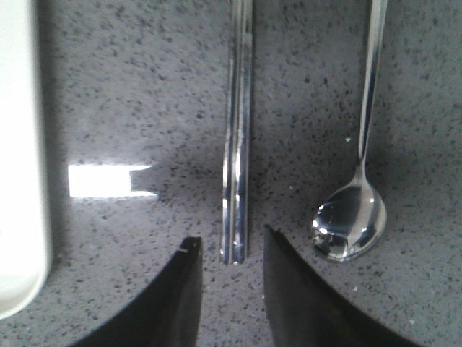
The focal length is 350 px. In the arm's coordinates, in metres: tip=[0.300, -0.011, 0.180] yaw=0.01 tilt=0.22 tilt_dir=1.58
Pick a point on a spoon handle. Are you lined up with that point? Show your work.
Spoon handle: pixel (376, 45)
Spot straight below the gripper: (236, 210)
Gap right in the image ≈ 0.069 m
Gap up in the image ≈ 0.079 m
Image right, in the arm's axes = (cos(yaw), sin(yaw)) = (cos(0.01), sin(0.01)) = (1.000, 0.010)
Image up, in the arm's axes = (-sin(yaw), cos(yaw)) = (-0.010, 1.000)
Move = gap right × image right + gap up × image up = 0.069 × (1.000, 0.010) + 0.079 × (-0.010, 1.000) = (0.068, 0.080) m
Goal = tip + move = (0.300, -0.011) + (0.068, 0.080) = (0.368, 0.069) m
Length of the move = √(0.068² + 0.080²) = 0.105 m
Lined up (within 0.02 m)? 0.105 ≥ 0.02, so no
